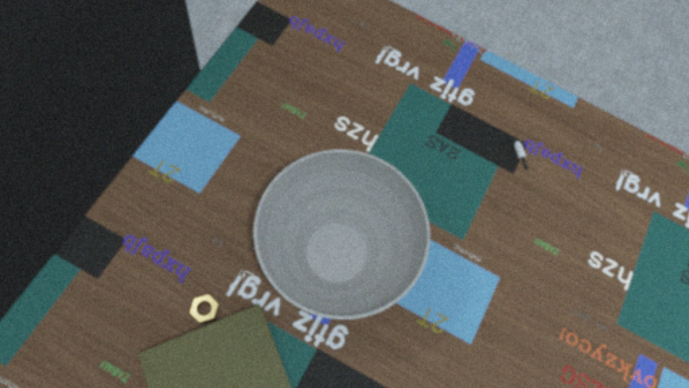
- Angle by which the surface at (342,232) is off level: 1°
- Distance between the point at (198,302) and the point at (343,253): 168 mm
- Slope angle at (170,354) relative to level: 0°
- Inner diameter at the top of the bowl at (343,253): 176 mm
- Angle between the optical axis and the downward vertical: 22°
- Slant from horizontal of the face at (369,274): 46°
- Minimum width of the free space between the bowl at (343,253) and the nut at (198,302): 76 mm
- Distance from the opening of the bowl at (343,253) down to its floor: 86 mm
